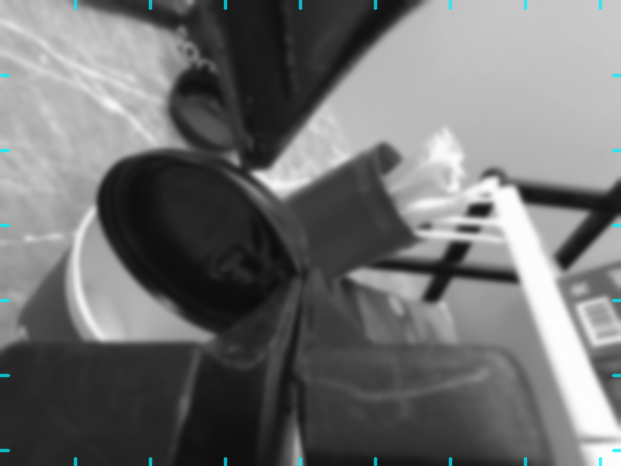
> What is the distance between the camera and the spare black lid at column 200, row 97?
40.1cm
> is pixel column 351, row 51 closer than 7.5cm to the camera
no
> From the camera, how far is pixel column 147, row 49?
38.7cm
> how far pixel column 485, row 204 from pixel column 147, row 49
38.2cm
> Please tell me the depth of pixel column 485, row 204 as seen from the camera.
39.4cm
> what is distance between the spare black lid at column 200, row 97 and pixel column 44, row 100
15.2cm
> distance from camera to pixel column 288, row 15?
12.4cm
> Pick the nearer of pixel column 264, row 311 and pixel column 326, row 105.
pixel column 264, row 311
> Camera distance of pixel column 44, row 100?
27.7cm
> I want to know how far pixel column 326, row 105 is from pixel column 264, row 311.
66.5cm
